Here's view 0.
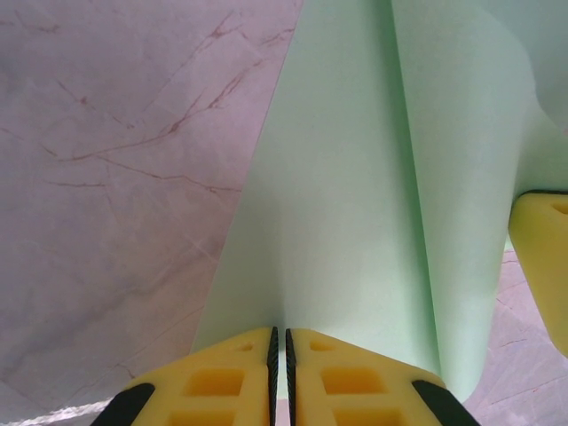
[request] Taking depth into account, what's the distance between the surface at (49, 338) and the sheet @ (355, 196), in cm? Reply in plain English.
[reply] Straight-line distance, the surface at (49, 338) to the sheet @ (355, 196): 7.4 cm.
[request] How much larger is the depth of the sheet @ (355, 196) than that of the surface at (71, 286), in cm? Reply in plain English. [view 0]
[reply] Along the optical axis, the sheet @ (355, 196) is offset behind the surface at (71, 286) by 2.0 cm.
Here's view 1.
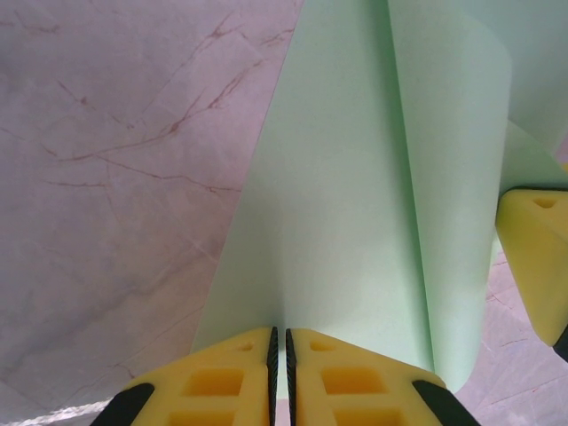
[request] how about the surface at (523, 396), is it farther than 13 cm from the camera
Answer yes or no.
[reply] yes
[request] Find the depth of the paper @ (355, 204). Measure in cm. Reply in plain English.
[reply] The camera is separated from the paper @ (355, 204) by 8.9 cm.
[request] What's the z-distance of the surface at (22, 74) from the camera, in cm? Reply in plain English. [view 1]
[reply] The surface at (22, 74) sits 5.3 cm from the camera.
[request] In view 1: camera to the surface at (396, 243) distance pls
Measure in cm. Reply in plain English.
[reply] The range from the camera to the surface at (396, 243) is 9.9 cm.
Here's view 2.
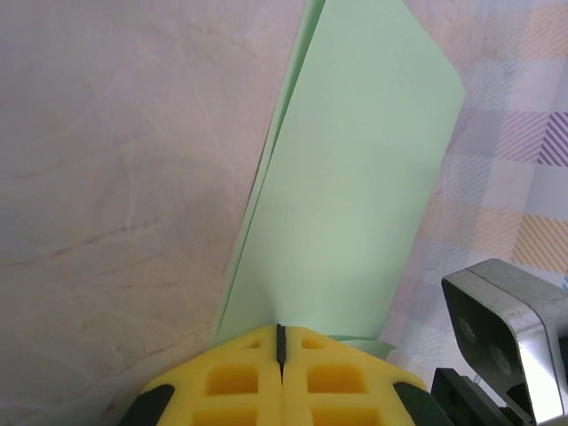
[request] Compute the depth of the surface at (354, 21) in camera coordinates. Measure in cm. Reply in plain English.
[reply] Judging by eye, the surface at (354, 21) is 9.1 cm from the camera.
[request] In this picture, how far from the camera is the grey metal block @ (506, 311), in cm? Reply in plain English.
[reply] From the lens, the grey metal block @ (506, 311) is about 10.5 cm away.
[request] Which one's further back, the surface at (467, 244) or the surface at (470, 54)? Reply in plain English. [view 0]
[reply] Between the surface at (467, 244) and the surface at (470, 54), the object deeper in the scene is the surface at (467, 244).
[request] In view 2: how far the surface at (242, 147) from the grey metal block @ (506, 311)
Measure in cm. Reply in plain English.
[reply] The distance separating the surface at (242, 147) and the grey metal block @ (506, 311) is roughly 9.4 cm.
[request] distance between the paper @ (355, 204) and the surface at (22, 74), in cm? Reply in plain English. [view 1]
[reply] Going straight from the paper @ (355, 204) to the surface at (22, 74) covers 7.2 cm.
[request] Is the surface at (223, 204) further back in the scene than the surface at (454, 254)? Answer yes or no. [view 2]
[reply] no
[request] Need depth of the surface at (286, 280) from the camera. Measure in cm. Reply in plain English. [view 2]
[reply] The surface at (286, 280) is at a depth of 9.4 cm.
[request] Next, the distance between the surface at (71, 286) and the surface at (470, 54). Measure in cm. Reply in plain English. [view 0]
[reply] Taking depth into account, the surface at (71, 286) and the surface at (470, 54) are 10.2 cm apart.
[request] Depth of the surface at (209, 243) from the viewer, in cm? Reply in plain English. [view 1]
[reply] The camera sees the surface at (209, 243) at a depth of 7.6 cm.
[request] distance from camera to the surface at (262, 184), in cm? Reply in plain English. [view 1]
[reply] The surface at (262, 184) appears at a camera distance of 7.7 cm.
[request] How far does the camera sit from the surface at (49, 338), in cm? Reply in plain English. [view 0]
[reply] Looking through the camera, the surface at (49, 338) is about 6.9 cm away.
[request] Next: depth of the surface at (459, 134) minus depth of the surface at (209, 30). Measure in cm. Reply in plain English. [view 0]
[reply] From the camera, the surface at (459, 134) is more distant than the surface at (209, 30) by 2.7 cm.
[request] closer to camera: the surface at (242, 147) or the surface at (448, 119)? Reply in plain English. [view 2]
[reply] Between the surface at (448, 119) and the surface at (242, 147), the nearer to the camera turns out to be the surface at (242, 147).
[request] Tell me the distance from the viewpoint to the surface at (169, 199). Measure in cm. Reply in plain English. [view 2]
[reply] Relative to the camera, the surface at (169, 199) sits at a depth of 6.1 cm.
